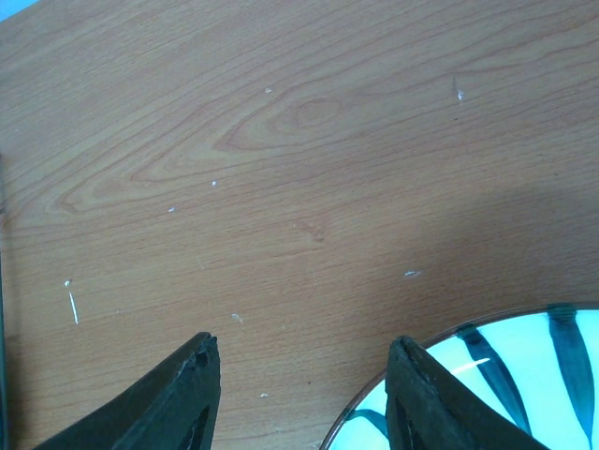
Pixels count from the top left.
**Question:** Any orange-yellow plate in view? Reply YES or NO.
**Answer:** NO

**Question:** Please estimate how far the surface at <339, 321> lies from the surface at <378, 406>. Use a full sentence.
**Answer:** The actual distance between the surface at <339, 321> and the surface at <378, 406> is close to 6.8 cm.

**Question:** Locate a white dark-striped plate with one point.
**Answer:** <543, 374>

